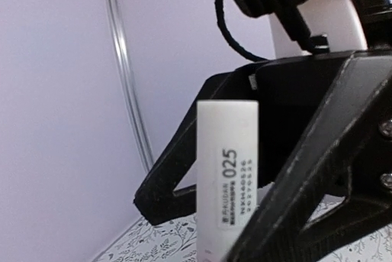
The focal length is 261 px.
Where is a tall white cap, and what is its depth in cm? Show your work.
Location: (227, 185)
Opposite edges: (196, 187), (257, 188)
Size in pixels = √((257 - 196)² + (188 - 187)²) = 61 px
Actual size ≈ 1.5 cm
Depth = focal length · actual size / size in pixels = 261 · 1.5 / 61 = 6.4 cm
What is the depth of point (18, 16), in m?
0.418
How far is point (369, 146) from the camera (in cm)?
8.0
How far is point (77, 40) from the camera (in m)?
0.599
